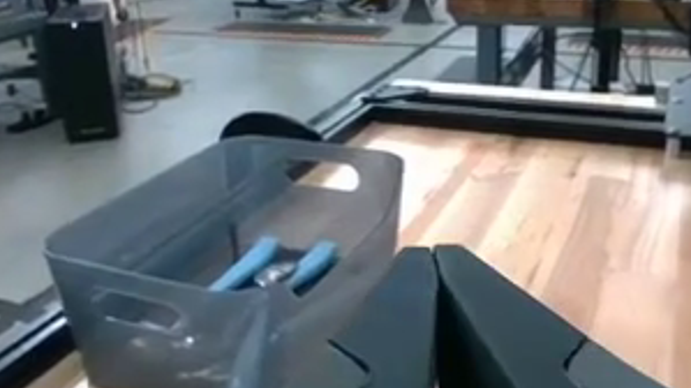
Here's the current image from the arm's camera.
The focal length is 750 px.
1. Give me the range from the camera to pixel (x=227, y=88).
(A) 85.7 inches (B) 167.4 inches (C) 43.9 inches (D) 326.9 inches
B
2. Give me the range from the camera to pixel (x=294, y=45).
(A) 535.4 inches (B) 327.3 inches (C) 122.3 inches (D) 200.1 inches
D
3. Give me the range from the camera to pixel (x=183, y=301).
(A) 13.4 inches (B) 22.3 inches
A
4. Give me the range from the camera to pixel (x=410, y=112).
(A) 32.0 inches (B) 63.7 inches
A
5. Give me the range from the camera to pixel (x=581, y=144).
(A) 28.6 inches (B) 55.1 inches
A
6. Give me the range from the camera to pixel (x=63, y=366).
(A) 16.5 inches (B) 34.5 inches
A
